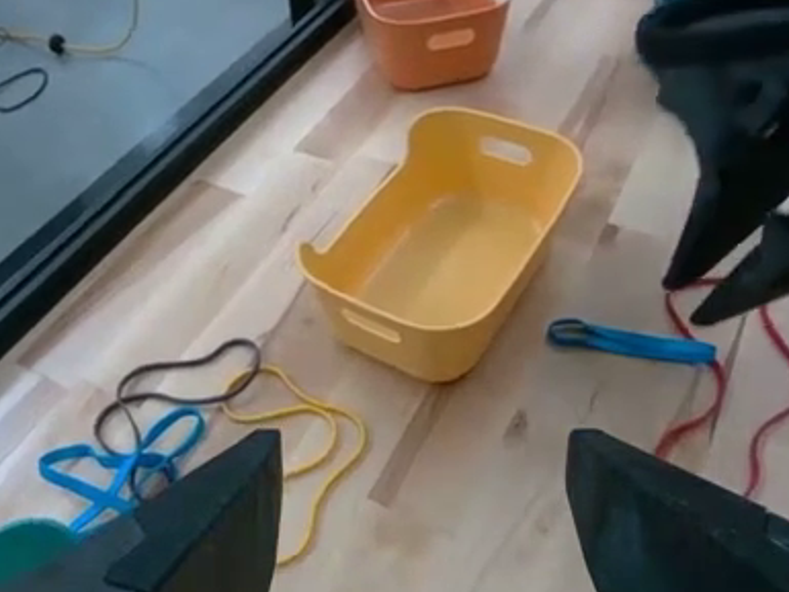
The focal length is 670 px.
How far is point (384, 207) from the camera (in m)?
0.385
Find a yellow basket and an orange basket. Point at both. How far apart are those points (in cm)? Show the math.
Yellow basket: pixel (423, 273), depth: about 38.4 cm
Orange basket: pixel (412, 35), depth: about 45.8 cm
Offset in the image plane: about 17.2 cm
Depth offset = 45.8 - 38.4 = 7.4 cm
Distance = sqrt(offset in the image plane^2 + depth offset^2) = sqrt(17.2^2 + 7.4^2) = 18.7 cm
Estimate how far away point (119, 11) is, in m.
2.455
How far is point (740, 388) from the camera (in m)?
0.326
